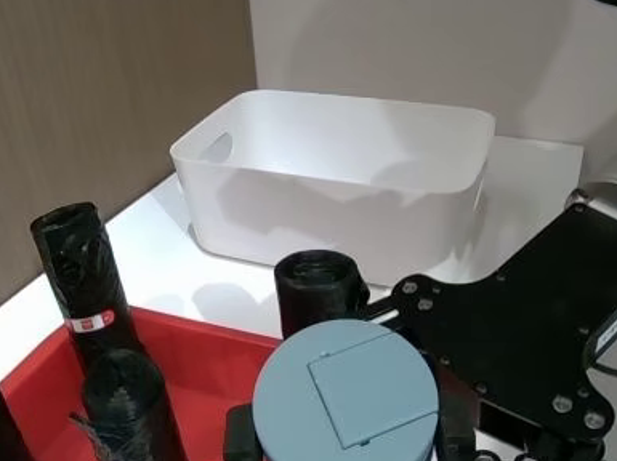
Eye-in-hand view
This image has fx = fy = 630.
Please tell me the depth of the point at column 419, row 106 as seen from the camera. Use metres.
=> 0.679 m
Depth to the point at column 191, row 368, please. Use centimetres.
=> 48.7 cm
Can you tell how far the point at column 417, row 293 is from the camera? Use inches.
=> 9.3 in
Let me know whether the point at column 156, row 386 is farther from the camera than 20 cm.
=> yes
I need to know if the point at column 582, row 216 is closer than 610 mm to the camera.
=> yes
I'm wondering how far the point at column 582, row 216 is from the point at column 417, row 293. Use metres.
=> 0.075 m
